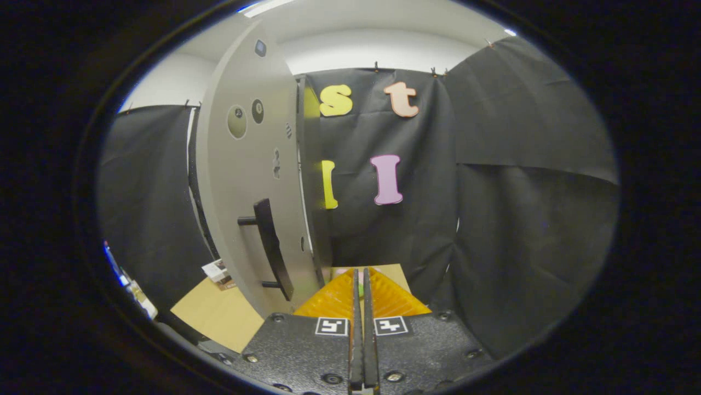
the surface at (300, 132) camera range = 17.1 centimeters.
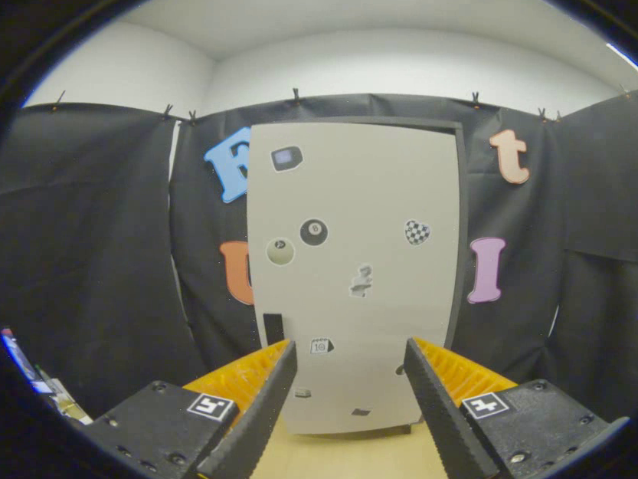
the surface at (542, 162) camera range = 69.2 centimeters.
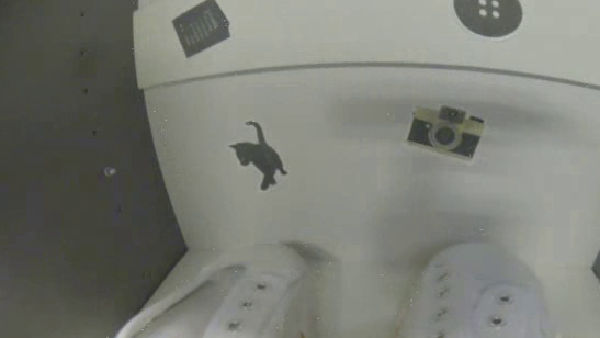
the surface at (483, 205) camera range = 20.4 centimeters.
